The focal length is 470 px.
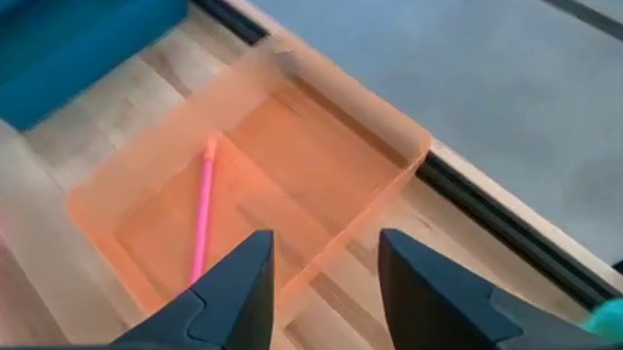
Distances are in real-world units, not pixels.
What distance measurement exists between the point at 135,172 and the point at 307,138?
0.551 feet

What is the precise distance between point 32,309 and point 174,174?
172 mm

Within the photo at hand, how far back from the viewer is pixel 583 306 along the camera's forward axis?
37.9cm

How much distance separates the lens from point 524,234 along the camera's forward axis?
398 millimetres

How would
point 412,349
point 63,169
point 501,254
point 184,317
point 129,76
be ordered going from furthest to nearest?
point 129,76 > point 63,169 > point 501,254 > point 412,349 > point 184,317

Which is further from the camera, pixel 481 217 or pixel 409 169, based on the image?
pixel 481 217

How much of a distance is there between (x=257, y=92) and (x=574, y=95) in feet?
4.73

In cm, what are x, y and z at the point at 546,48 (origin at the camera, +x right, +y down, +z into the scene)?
(83.0, -45.0, 167.3)

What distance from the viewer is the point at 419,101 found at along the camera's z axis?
158.6 cm

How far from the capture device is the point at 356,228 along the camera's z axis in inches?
16.00

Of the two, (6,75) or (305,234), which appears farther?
(6,75)

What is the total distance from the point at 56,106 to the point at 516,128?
1.38 metres

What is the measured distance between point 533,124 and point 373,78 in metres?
0.54

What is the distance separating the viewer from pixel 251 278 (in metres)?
0.08

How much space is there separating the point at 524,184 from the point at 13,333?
1.37m

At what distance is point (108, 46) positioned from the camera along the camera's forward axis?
493 mm

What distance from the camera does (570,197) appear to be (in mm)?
1389

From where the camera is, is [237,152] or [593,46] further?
[593,46]

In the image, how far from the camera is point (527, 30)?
171.9 cm

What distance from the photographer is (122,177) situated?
40.4 cm

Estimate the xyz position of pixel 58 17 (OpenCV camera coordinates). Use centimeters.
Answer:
(-31.9, -19.8, 56.3)

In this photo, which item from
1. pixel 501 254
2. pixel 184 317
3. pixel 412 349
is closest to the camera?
pixel 184 317

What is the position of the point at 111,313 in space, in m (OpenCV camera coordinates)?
(-0.172, 0.119, 0.391)
